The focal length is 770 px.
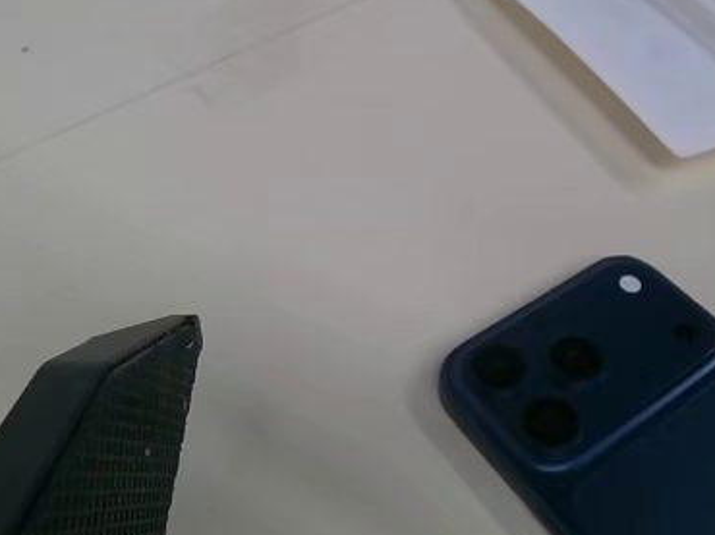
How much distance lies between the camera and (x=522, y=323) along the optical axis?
19.9 centimetres

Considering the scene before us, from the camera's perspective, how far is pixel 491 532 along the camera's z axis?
171mm

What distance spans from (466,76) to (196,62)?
3.88 inches

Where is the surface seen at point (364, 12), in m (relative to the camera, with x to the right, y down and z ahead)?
(0.003, -0.101, 0.302)

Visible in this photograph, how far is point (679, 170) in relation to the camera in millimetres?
243

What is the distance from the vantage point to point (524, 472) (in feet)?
0.578

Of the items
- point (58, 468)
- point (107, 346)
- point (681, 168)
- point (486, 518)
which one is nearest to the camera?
point (58, 468)

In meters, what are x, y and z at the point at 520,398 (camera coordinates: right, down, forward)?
(0.040, 0.032, 0.186)

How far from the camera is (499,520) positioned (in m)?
0.173

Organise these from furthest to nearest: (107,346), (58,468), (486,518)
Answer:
1. (486,518)
2. (107,346)
3. (58,468)

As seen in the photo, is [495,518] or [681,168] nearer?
[495,518]

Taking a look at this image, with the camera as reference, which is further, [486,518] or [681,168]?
[681,168]

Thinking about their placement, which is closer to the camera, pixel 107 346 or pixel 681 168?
pixel 107 346

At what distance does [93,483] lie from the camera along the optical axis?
69mm

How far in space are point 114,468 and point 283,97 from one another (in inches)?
8.28

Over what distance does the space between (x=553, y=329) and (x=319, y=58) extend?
0.142m

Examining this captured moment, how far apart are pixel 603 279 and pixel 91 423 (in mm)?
165

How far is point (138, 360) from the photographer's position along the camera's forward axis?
8.2 cm

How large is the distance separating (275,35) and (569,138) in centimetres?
11.8

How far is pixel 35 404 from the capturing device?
0.234 ft

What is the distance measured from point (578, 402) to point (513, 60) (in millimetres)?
146

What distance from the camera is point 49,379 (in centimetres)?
7.5

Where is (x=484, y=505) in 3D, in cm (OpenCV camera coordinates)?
(2.9, 5.5, 17.6)
